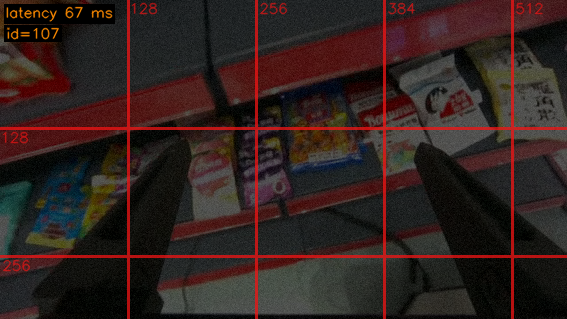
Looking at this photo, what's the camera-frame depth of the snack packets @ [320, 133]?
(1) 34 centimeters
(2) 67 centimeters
(2) 67 centimeters

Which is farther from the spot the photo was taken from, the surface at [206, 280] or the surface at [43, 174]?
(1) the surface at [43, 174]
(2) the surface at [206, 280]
(2) the surface at [206, 280]

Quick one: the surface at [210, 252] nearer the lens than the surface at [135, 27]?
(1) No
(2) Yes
(1) No

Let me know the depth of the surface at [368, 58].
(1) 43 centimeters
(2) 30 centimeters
(2) 30 centimeters

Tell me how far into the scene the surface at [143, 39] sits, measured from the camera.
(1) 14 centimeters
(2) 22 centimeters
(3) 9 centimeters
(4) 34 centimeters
(4) 34 centimeters

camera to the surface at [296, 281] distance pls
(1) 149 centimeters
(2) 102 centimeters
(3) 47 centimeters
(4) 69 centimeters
(2) 102 centimeters

